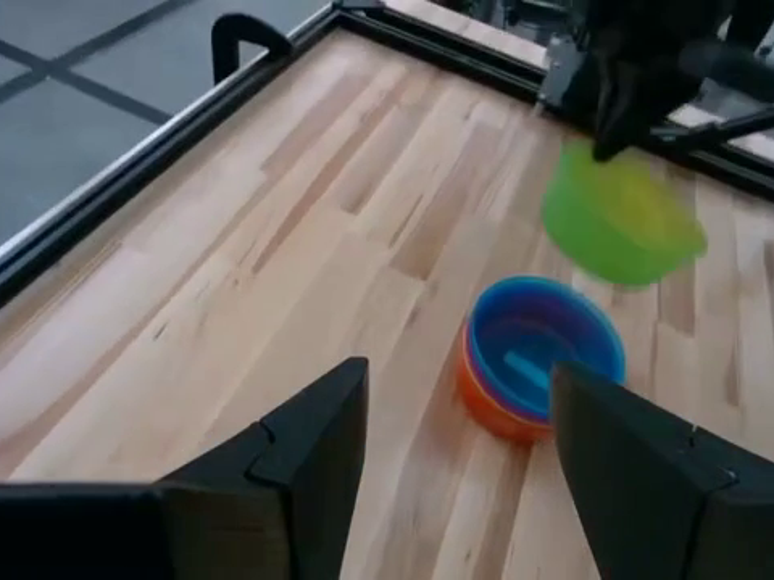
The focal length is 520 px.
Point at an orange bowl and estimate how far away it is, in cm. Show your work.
Pixel: (508, 426)
Opposite edges: (458, 361), (529, 442)
Span in the image = √((529 - 458)² + (442 - 361)²) = 108 px
Physical span ≈ 8.3 cm
Depth = focal length · physical span / span in the image = 520 · 8.3 / 108 = 40.0 cm
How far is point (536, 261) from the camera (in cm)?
53.3
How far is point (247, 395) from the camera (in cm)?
38.1
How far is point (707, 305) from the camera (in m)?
0.550
